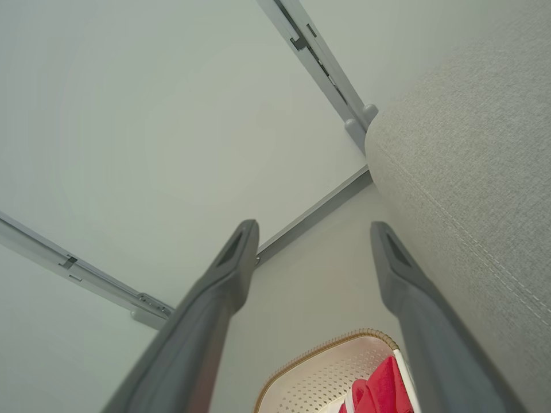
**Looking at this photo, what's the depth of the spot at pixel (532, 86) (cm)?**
roughly 23.8 centimeters

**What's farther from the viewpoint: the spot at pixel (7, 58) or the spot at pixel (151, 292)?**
the spot at pixel (151, 292)

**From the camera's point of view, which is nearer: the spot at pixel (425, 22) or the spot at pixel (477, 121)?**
the spot at pixel (477, 121)

